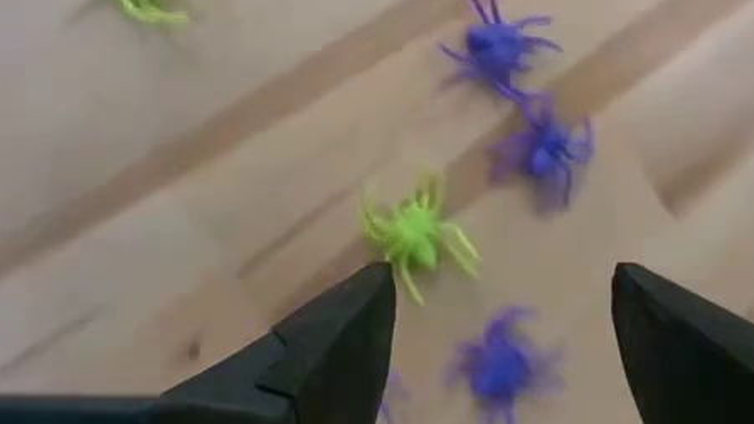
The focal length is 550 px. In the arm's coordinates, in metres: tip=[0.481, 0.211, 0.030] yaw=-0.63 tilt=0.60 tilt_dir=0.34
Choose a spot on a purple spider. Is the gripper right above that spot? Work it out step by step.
Purple spider: at (499, 365)
Going straight down, the gripper lands at: (450, 287)
Error right in the image ≈ 0.015 m
Error up in the image ≈ -0.022 m
Image right, in the arm's axes = (cos(yaw), sin(yaw)) = (cos(-0.63), sin(-0.63)) = (0.808, -0.589)
Image up, in the arm's axes = (-sin(yaw), cos(yaw)) = (0.589, 0.808)
Move = error right × image right + error up × image up = 0.015 × (0.808, -0.589) + (-0.022) × (0.589, 0.808) = (-0.001, -0.027) m
Target = tip + move = (0.481, 0.211) + (-0.001, -0.027) = (0.480, 0.184) m
Length of the move = √((-0.001)² + (-0.027)²) = 0.027 m
Lined up (within 0.02 m)? 0.027 ≥ 0.02, so no
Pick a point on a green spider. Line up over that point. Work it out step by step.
Green spider: at (414, 233)
Going straight down, the gripper lands at: (450, 287)
Error right in the image ≈ -0.010 m
Error up in the image ≈ 0.014 m
Image right, in the arm's axes = (cos(yaw), sin(yaw)) = (cos(-0.63), sin(-0.63)) = (0.808, -0.589)
Image up, in the arm's axes = (-sin(yaw), cos(yaw)) = (0.589, 0.808)
Move = error right × image right + error up × image up = -0.010 × (0.808, -0.589) + 0.014 × (0.589, 0.808) = (0.000, 0.017) m
Target = tip + move = (0.481, 0.211) + (0.000, 0.017) = (0.481, 0.228) m
Length of the move = √(0.000² + 0.017²) = 0.017 m
Already lined up (within 0.02 m)? 0.017 < 0.02, so yes
